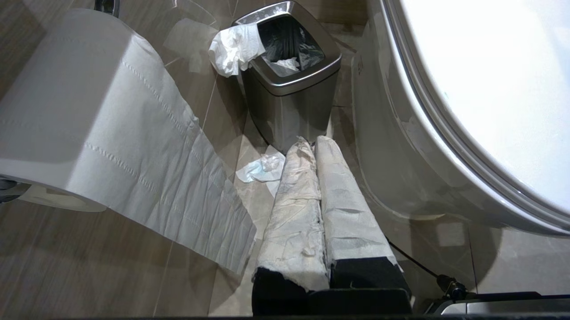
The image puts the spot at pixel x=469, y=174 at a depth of 0.320 m.
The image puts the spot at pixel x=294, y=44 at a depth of 0.693 m.
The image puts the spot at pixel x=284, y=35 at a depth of 0.683 m.
